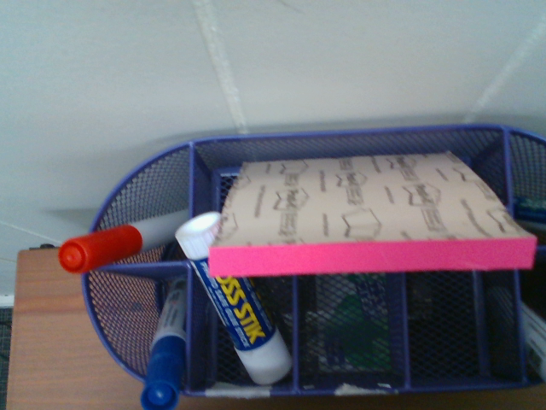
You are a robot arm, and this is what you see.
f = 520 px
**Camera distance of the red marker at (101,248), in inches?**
around 7.9 inches

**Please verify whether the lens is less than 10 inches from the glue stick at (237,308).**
yes

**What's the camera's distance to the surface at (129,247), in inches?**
around 8.6 inches

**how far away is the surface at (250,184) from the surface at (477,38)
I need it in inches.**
around 4.0 inches

